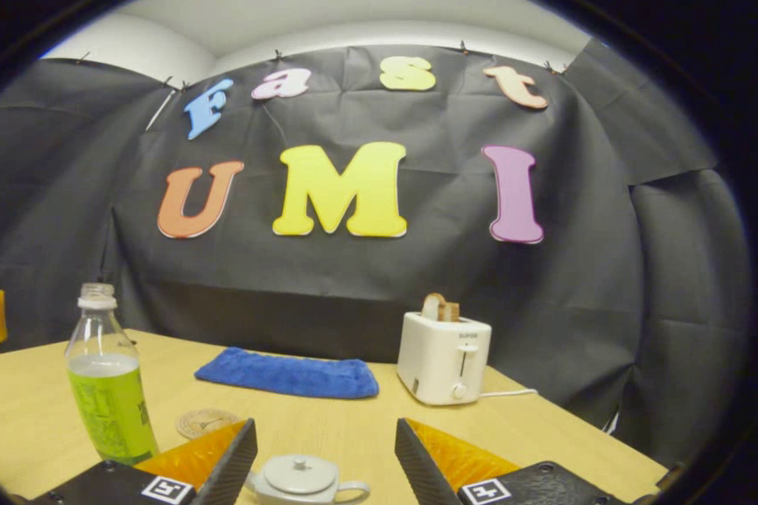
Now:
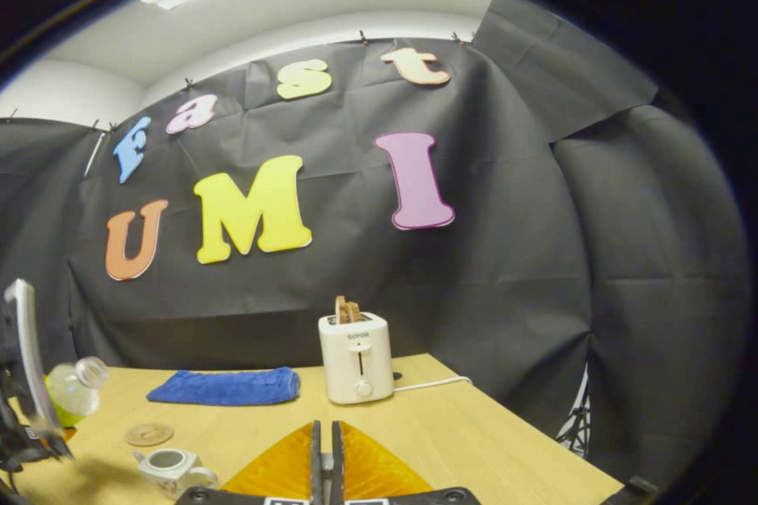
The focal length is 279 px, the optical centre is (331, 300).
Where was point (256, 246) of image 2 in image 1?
[344, 227]
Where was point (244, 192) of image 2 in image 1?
[339, 169]
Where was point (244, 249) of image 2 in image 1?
[330, 228]
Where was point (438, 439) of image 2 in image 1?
[537, 443]
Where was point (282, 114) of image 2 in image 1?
[383, 102]
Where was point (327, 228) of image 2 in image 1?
[422, 224]
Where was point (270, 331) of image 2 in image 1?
[342, 318]
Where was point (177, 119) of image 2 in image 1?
[264, 86]
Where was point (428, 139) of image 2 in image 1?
[529, 158]
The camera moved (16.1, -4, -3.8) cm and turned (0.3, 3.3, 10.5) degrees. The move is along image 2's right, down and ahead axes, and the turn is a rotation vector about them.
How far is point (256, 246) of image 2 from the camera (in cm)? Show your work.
In image 1: (344, 227)
Lens distortion: too large to triangulate
Depth by eye ~ 73.4 cm
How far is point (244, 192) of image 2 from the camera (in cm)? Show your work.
In image 1: (339, 169)
Lens distortion: too large to triangulate
Depth by eye ~ 74.2 cm
